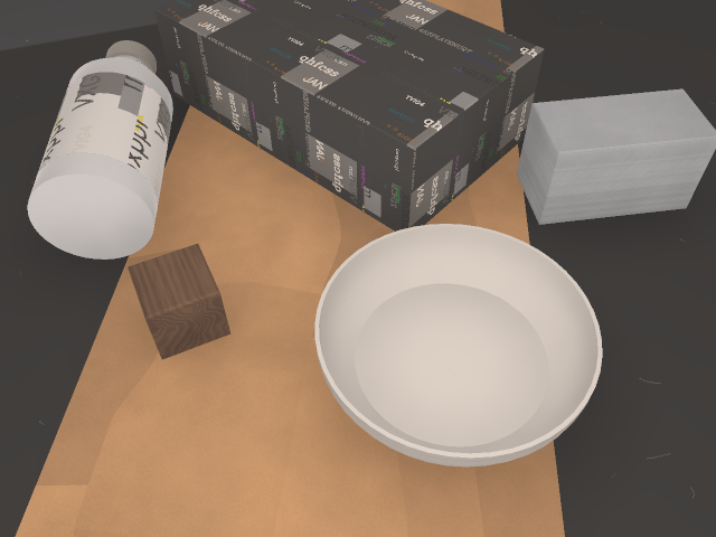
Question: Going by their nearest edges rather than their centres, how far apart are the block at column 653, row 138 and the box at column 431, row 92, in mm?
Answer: 14

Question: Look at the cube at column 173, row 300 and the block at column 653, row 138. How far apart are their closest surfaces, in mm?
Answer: 173

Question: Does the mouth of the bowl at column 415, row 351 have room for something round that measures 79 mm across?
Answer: Yes.

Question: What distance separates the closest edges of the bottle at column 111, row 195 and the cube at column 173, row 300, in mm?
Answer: 30

